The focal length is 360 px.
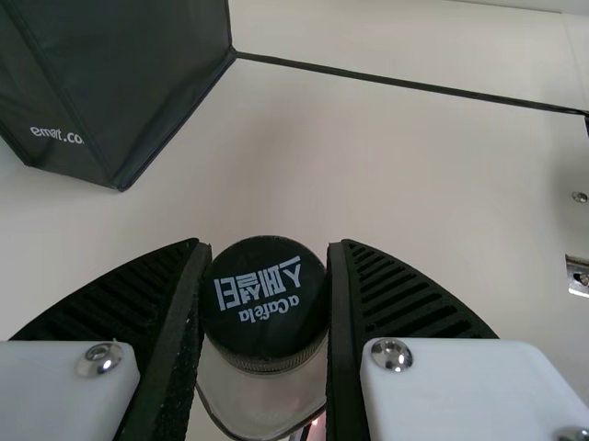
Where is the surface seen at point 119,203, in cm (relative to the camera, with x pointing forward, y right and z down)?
(36.2, -17.8, -1.2)

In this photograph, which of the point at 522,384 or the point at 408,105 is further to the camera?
the point at 408,105

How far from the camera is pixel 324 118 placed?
44.0 cm

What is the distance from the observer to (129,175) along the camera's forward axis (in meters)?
0.375

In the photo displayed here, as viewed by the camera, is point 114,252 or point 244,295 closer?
point 244,295

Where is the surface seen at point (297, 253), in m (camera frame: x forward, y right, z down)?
(0.111, 0.001, 0.012)

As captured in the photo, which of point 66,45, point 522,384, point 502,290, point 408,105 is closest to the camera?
point 522,384

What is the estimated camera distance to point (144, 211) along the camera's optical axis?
0.356 metres

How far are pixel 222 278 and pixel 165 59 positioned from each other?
1.154 feet

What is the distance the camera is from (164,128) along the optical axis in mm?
410

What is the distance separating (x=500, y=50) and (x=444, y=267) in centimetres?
41.0

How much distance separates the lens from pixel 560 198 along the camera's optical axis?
1.184 feet

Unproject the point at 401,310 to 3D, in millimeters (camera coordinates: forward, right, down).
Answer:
(87, 26, 23)

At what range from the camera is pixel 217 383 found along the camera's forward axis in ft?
0.388

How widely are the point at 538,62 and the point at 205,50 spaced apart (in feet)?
1.550

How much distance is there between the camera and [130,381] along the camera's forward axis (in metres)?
0.067

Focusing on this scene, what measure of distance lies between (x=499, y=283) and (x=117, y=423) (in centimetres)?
32.1

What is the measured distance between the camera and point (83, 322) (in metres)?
0.083

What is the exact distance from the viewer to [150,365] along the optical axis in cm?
7.3

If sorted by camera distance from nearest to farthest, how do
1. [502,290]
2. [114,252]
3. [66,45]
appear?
[66,45]
[502,290]
[114,252]

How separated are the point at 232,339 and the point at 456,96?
0.476 metres

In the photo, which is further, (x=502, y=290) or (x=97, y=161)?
(x=97, y=161)

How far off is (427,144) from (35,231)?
419 mm
